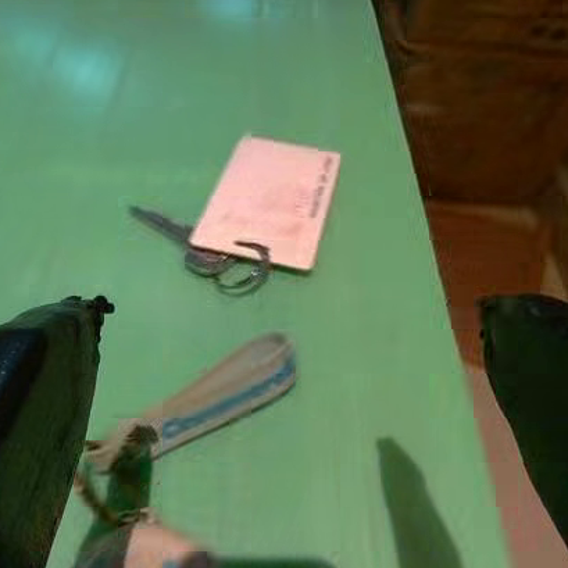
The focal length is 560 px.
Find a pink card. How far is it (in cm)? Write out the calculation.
Location: (271, 199)
Endpoints: (215, 187), (327, 213)
Apparent size = sqrt((327 - 215)**2 + (213 - 187)**2) = 115 px
True size ~ 4.8 cm
Distance from the camera = focal length * true size / apparent size = 560 * 4.8 / 115 = 23.4 cm
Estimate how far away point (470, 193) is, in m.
0.959
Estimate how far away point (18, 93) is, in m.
0.288
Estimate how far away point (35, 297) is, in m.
0.199
